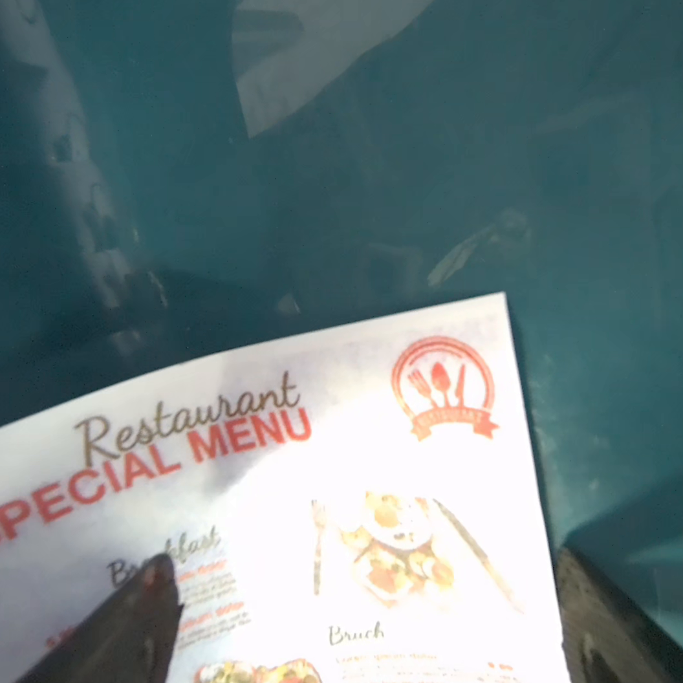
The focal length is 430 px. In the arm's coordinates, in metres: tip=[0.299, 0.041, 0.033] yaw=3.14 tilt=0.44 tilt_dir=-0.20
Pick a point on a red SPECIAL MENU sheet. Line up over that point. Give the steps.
Red SPECIAL MENU sheet: pixel (319, 466)
Spot straight below the gripper: (380, 556)
Error right in the picture ≈ -0.015 m
Error up in the picture ≈ 0.020 m
Picture right, in the arm's axes = (cos(yaw), sin(yaw)) = (cos(3.14), sin(3.14)) = (-1.000, 0.002)
Picture up, in the arm's axes = (-sin(yaw), cos(yaw)) = (-0.002, -1.000)
Move = error right × picture right + error up × picture up = -0.015 × (-1.000, 0.002) + 0.020 × (-0.002, -1.000) = (0.015, -0.020) m
Target = tip + move = (0.299, 0.041) + (0.015, -0.020) = (0.314, 0.021) m
Length of the move = √(0.015² + (-0.020)²) = 0.025 m
Lined up before moving (within 0.02 m)? 0.025 ≥ 0.02, so no
